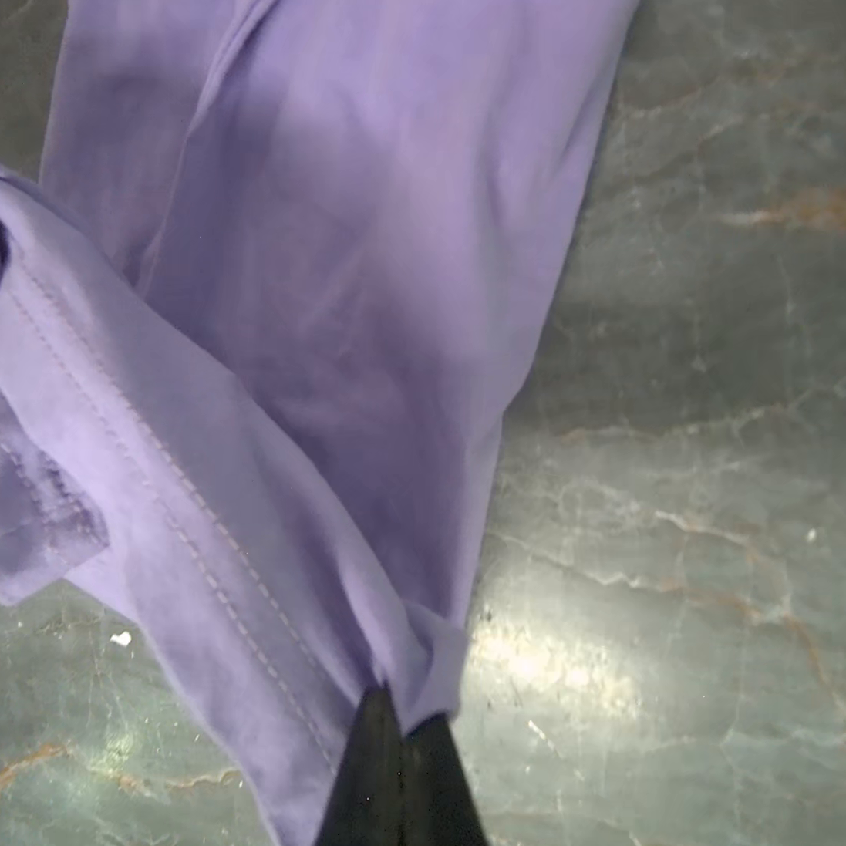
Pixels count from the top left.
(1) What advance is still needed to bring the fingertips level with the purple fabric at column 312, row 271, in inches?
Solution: 4.1
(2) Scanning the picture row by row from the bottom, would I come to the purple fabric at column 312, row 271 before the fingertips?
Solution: no
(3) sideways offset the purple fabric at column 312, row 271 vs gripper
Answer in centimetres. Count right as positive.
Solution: -2.9
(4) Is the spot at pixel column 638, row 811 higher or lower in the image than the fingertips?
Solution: lower
